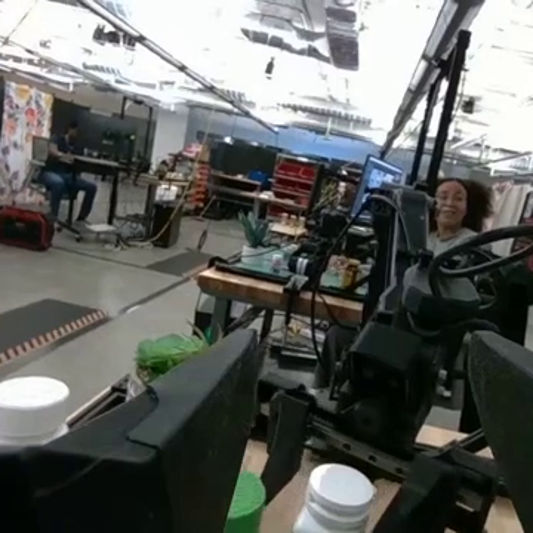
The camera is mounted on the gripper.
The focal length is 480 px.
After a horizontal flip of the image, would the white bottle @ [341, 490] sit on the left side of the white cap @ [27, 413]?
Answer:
Yes.
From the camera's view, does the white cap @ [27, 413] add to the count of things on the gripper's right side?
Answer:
No.
